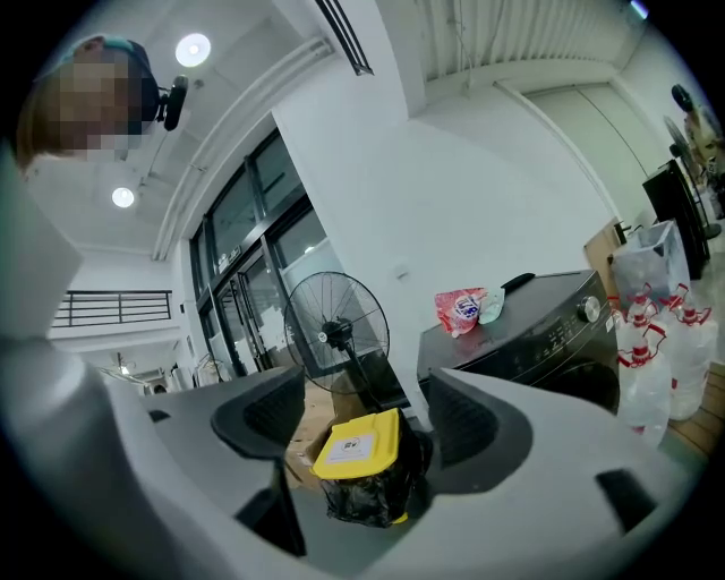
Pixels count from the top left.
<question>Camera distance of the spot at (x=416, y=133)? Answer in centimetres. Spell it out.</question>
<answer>One hundred sixteen centimetres.</answer>
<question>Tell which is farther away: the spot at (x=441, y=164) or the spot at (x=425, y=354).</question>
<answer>The spot at (x=441, y=164).</answer>
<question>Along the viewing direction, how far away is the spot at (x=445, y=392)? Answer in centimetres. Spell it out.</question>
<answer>Seven centimetres.</answer>
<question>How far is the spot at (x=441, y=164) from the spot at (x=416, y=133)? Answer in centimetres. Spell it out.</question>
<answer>Forty-two centimetres.</answer>
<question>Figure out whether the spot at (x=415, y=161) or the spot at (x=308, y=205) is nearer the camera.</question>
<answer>The spot at (x=415, y=161).</answer>
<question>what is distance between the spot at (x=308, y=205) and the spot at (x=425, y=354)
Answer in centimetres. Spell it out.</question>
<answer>Two hundred three centimetres.</answer>
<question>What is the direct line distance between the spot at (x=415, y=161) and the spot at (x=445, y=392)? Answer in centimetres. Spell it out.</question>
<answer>One hundred fifty-seven centimetres.</answer>
